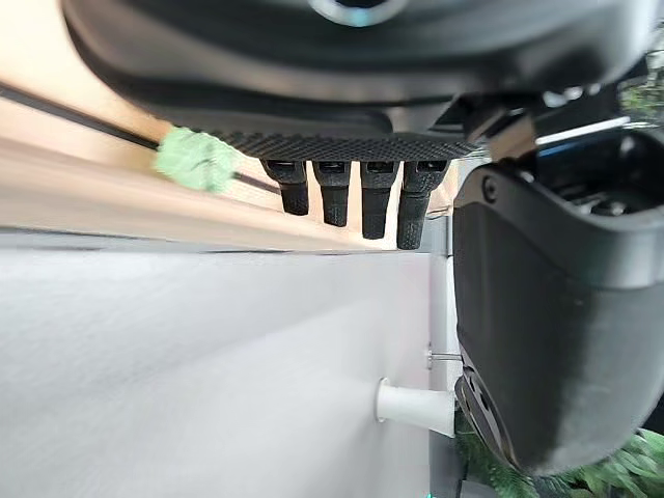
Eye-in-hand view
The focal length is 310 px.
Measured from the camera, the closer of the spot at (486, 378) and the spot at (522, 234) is the spot at (522, 234).
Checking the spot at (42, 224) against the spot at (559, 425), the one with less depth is the spot at (559, 425).
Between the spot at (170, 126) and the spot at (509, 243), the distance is 230 mm.
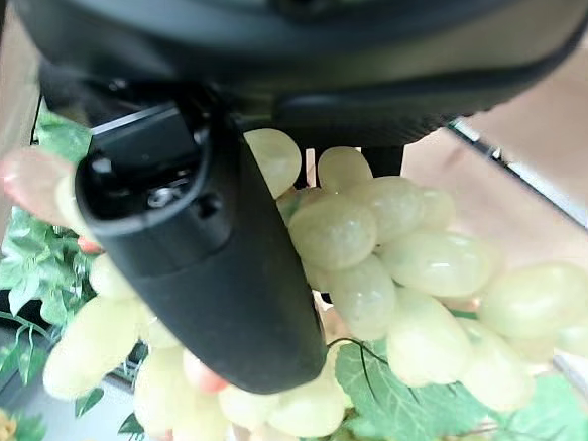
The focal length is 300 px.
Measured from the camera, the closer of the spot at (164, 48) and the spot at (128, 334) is the spot at (164, 48).
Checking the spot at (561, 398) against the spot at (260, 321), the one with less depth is the spot at (260, 321).
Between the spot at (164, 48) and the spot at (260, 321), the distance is 48 mm.
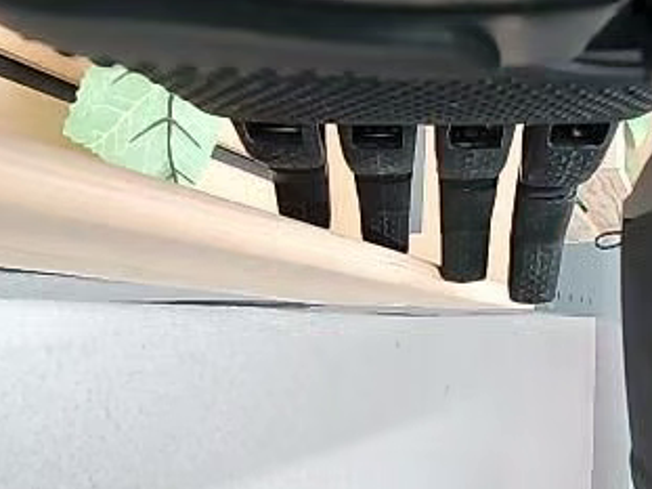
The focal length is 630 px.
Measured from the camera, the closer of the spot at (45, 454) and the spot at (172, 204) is the spot at (172, 204).
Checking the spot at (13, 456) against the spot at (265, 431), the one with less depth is the spot at (13, 456).
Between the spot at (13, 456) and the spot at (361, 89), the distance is 761 mm.
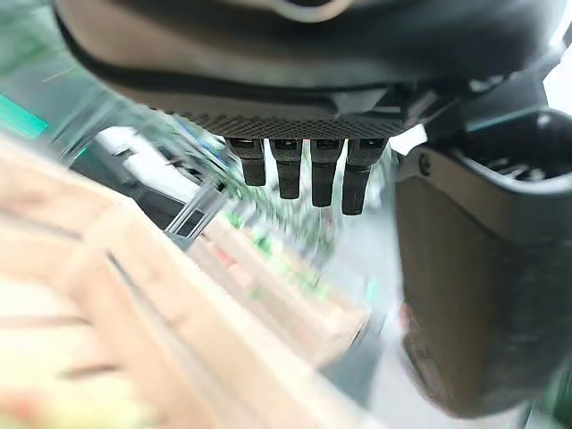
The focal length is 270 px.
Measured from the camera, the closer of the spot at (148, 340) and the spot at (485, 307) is the spot at (485, 307).
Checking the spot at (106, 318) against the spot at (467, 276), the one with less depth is the spot at (467, 276).
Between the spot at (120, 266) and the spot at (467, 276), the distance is 388 mm.
